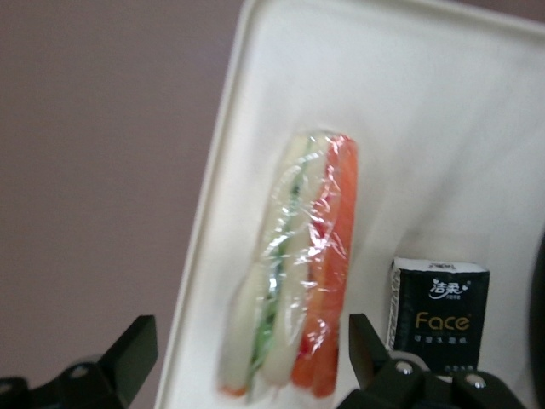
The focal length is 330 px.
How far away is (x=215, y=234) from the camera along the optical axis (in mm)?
229

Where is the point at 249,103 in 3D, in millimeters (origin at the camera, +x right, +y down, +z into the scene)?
(-17, -65, 209)

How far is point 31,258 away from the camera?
251 millimetres

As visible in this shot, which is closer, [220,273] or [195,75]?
[195,75]

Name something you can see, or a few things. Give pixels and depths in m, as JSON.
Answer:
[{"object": "sandwich", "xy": [297, 273], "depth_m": 0.187}, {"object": "cream-beige tray", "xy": [443, 110], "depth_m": 0.199}, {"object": "black tissue pack", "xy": [438, 316], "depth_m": 0.196}]

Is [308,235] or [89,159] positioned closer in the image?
[308,235]

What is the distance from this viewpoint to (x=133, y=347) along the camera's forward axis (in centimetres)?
11.7

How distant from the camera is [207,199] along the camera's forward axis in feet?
0.739

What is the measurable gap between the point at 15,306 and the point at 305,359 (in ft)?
0.779

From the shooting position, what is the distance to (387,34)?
19.3 centimetres

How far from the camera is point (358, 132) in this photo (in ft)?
0.676

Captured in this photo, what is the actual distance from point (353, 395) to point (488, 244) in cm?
18.1

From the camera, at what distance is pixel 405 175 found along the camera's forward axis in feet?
0.684

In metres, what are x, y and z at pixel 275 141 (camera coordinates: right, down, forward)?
(-0.001, -0.041, 0.212)

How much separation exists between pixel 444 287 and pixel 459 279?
10mm

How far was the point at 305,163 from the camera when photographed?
0.198 m

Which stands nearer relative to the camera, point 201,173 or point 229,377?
point 229,377

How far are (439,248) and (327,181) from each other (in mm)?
93
